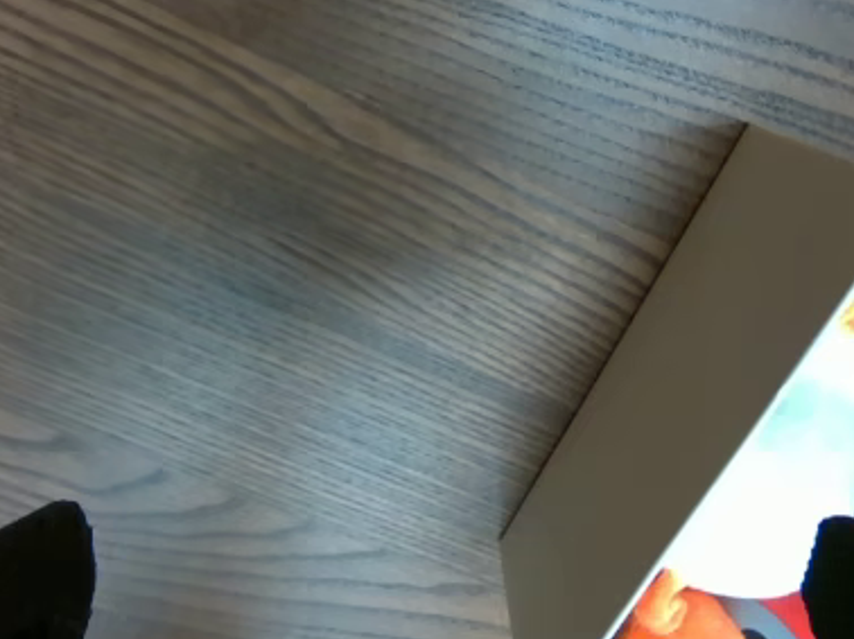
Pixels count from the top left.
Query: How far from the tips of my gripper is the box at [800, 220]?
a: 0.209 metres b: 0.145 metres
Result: b: 0.145 metres
